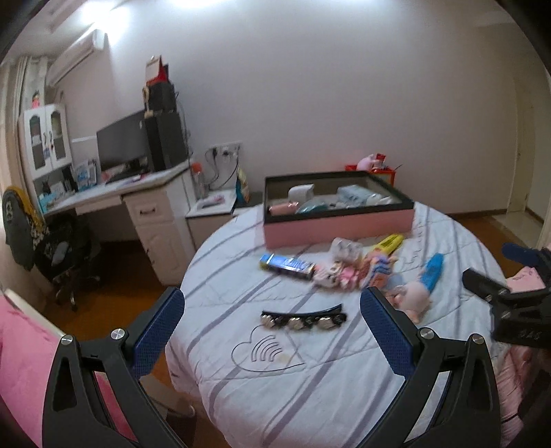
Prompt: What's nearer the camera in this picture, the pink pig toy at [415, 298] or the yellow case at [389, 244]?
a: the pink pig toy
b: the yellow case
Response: a

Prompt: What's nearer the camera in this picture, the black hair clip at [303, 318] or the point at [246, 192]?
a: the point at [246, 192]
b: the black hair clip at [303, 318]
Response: b

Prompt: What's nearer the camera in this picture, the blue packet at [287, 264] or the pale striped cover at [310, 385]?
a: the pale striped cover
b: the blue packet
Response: a

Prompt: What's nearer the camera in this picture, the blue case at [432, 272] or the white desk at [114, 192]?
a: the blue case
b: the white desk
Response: a

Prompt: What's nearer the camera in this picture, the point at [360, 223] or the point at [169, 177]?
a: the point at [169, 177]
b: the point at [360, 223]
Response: b

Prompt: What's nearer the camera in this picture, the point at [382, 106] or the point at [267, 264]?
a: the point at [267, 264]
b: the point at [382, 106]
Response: a

